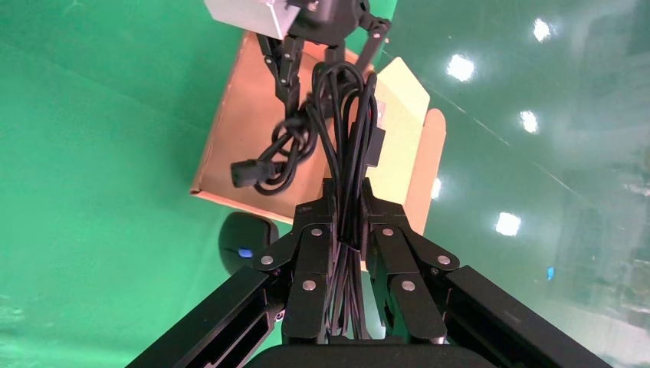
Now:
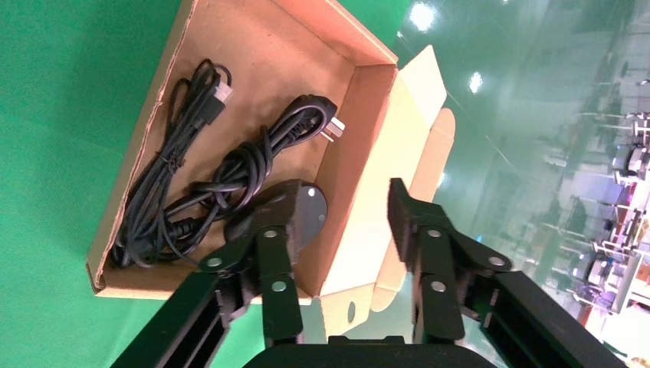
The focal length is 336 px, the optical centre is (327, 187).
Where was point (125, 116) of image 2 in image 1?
[209, 115]
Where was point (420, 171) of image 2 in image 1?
[420, 160]
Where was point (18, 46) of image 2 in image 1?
[163, 82]
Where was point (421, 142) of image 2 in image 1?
[416, 137]
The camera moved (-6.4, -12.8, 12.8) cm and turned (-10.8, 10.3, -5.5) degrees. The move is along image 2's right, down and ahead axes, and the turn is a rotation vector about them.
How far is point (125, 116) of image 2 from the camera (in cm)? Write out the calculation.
Same point in image 1: (209, 115)
Lens distortion: small
With the camera's turn undone = (209, 115) rotated by (10.8, -10.3, 5.5) degrees = (137, 19)
Shift in y = 19 - 116 = -97 px
Pixels from centre = 19 - 187 = -168 px
Depth = (focal length * move down - pixels from centre * move ahead) / shift = (336 * (-12.8) - (-168) * 12.8) / (-97) = (-4300.8 - (-2150.4)) / (-97) = -2150.4 / (-97) = 22.2 cm
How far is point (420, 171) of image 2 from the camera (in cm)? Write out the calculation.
Same point in image 1: (420, 160)
Lens distortion: small
With the camera's turn undone = (420, 160) rotated by (10.8, -10.3, 5.5) degrees = (364, 103)
Shift in y = 103 - 171 = -68 px
Pixels from centre = 103 - 187 = -84 px
Depth = (focal length * move down - pixels from centre * move ahead) / shift = (336 * (-12.8) - (-84) * 12.8) / (-68) = (-4300.8 - (-1075.2)) / (-68) = -3225.6 / (-68) = 47.4 cm
